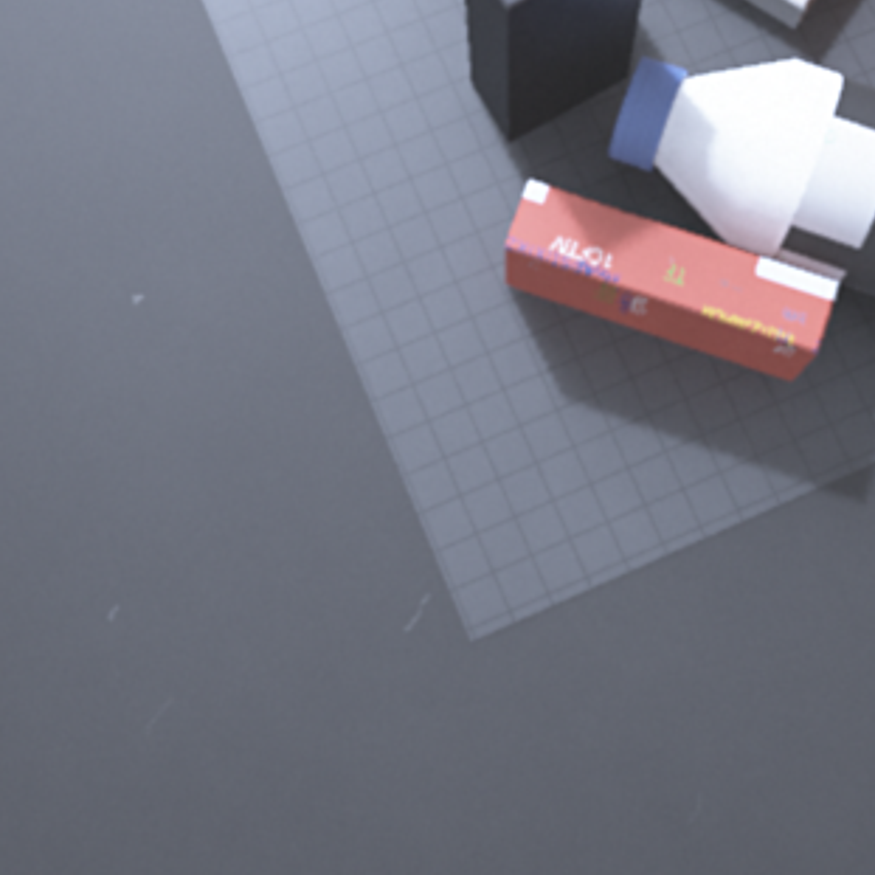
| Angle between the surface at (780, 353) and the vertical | 1 deg |
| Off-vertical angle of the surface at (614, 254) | 90 deg |
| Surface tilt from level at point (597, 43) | 90 deg |
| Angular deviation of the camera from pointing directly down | 11 deg |
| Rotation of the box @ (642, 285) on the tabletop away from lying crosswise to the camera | 20 deg |
